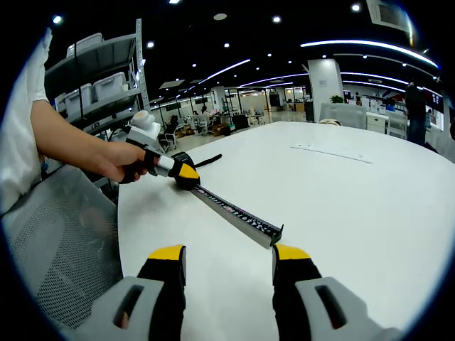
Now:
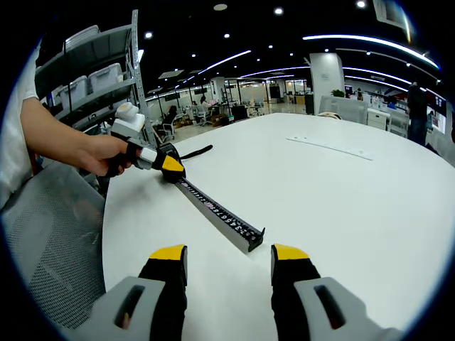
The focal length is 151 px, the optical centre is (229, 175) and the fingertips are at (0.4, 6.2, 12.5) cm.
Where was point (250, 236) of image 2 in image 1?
[271, 232]
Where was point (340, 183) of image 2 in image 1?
[344, 185]
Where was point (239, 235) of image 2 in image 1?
[261, 233]
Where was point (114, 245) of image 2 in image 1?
[132, 250]
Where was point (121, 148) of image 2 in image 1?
[140, 156]
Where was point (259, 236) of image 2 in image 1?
[279, 232]
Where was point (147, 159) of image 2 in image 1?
[165, 166]
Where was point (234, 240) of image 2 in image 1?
[256, 238]
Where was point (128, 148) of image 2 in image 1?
[146, 155]
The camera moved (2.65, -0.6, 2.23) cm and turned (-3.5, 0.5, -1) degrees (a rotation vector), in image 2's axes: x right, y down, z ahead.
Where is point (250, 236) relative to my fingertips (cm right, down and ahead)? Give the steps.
Same point in image 1: (271, 232)
Lens distortion: too large to triangulate
Estimated depth ~ 15.7 cm
Right of the camera ~ 2.3 cm
Down from the camera ~ 6.8 cm
From the fingertips = (right, down, depth) - fingertips = (2.3, 6.8, 15.7) - (0.4, 6.2, 12.5) = (1.9, 0.6, 3.2) cm
Between the fingers? no
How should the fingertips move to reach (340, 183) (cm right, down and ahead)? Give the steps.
Same point in image 1: (344, 185)
Lens distortion: too large to triangulate
Estimated depth ~ 22.5 cm
Right of the camera ~ 20.7 cm
Down from the camera ~ 1.5 cm
From the fingertips = (right, down, depth) - fingertips = (20.7, 1.5, 22.5) - (0.4, 6.2, 12.5) = (20.3, -4.7, 10.0) cm
Between the fingers? no
